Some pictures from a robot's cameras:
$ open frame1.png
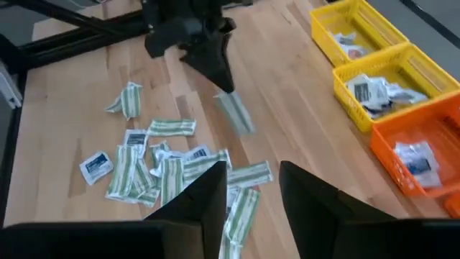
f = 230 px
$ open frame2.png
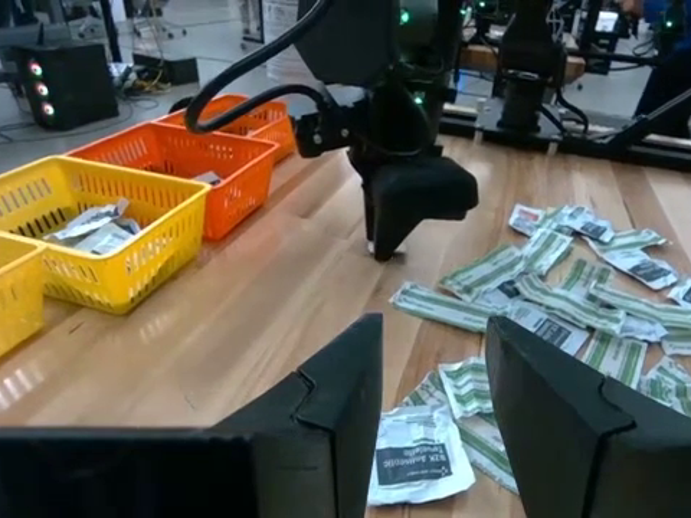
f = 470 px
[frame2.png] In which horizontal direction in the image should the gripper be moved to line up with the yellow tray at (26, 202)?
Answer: left
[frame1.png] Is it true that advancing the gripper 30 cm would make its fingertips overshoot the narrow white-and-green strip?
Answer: yes
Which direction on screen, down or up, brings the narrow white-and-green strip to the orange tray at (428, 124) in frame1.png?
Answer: up
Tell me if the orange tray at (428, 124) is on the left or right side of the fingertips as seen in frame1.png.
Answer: right
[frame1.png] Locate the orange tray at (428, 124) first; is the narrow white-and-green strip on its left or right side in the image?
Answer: left
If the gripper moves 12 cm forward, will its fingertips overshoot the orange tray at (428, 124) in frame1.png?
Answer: no
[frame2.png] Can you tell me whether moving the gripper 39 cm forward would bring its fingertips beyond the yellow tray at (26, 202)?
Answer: yes
